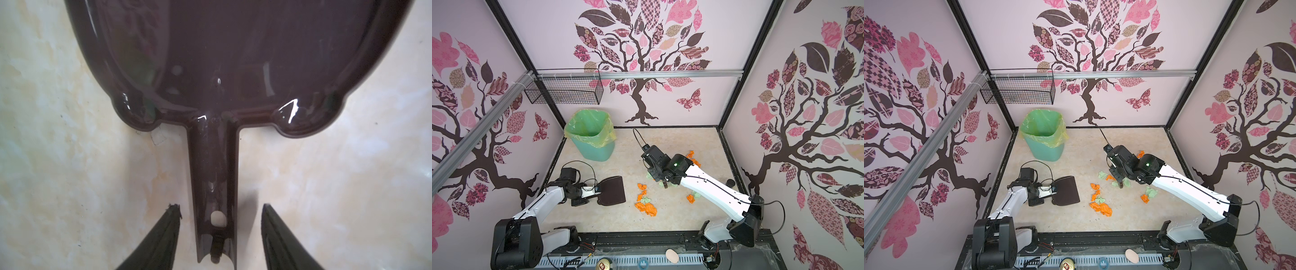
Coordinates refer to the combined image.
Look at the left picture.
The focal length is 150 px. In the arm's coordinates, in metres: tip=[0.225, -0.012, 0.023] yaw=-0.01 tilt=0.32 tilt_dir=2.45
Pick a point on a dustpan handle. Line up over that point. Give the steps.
Dustpan handle: pixel (214, 164)
Spot straight below the gripper: (221, 199)
Gap right in the image ≈ -0.005 m
Gap up in the image ≈ 0.026 m
Image right, in the arm's axes = (cos(yaw), sin(yaw)) = (cos(-0.01), sin(-0.01)) = (1.000, -0.010)
Image up, in the arm's axes = (-sin(yaw), cos(yaw)) = (0.010, 1.000)
Move = gap right * image right + gap up * image up = -0.005 * (1.000, -0.010) + 0.026 * (0.010, 1.000) = (-0.005, 0.026) m
New position = tip + move = (0.225, -0.012) + (-0.005, 0.026) = (0.220, 0.014) m
Distance to move = sqrt((-0.005)^2 + 0.026^2) = 0.026 m
Lined up before moving (within 0.02 m)? 0.026 >= 0.02, so no
